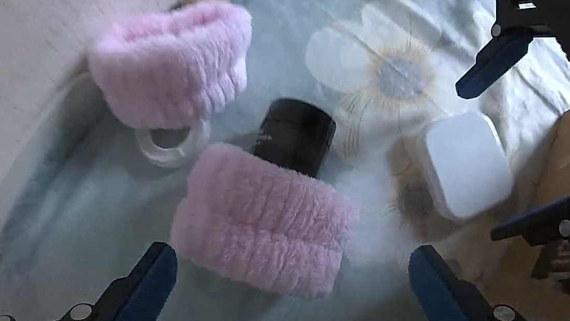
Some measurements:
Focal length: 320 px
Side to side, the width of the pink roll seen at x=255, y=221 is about 5 cm.
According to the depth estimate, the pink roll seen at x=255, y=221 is 12 cm from the camera.
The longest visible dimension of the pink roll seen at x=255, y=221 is 7 cm.
